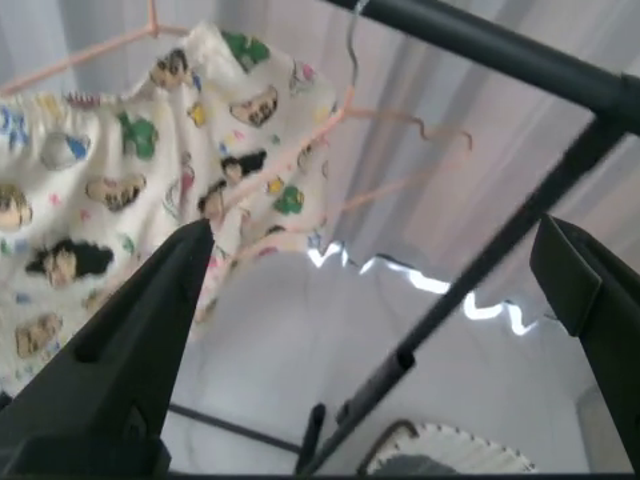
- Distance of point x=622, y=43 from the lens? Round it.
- 79 centimetres
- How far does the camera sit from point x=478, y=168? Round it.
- 111 centimetres
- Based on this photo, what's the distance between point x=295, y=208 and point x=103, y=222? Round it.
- 25 centimetres
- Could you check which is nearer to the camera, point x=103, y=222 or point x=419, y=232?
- point x=103, y=222
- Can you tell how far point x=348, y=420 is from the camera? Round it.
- 72 centimetres
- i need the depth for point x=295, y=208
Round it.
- 59 centimetres
